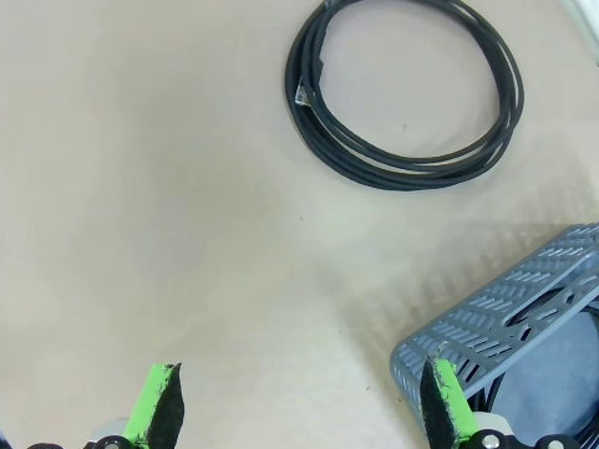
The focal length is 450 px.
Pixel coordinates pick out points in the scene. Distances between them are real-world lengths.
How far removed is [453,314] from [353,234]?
90 mm

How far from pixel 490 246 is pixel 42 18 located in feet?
1.273

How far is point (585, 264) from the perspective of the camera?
9.16 inches

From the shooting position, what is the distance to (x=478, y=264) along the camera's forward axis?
31.1cm

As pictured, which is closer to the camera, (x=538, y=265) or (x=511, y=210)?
(x=538, y=265)

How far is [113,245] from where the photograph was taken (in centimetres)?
29.2

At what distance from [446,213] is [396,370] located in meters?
0.116

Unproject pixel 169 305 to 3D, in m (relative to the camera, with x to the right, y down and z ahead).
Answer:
(-0.088, 0.054, 0.294)

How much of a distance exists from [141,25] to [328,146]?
6.49 inches

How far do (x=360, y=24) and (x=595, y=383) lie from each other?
0.357 m

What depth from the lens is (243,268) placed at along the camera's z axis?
298mm

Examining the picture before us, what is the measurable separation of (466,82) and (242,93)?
16.6cm

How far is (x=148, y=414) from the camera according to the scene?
0.100 metres

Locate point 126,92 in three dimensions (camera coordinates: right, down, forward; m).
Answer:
(-0.122, -0.094, 0.294)

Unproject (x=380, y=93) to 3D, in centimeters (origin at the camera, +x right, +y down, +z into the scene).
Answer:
(5.7, -9.3, 30.8)

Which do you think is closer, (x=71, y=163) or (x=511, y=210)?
(x=71, y=163)

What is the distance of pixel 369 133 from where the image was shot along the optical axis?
0.306 m

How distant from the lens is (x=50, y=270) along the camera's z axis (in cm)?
28.7

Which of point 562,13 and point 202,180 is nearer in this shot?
point 202,180

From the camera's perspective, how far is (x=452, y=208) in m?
0.310

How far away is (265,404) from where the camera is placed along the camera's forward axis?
0.297m
